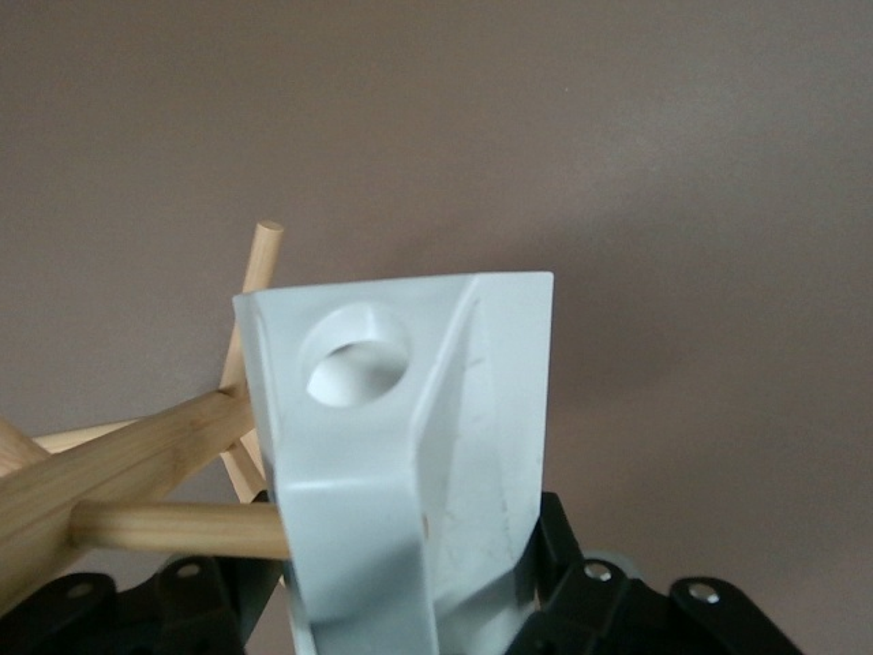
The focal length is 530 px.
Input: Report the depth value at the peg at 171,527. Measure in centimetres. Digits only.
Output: 10.6
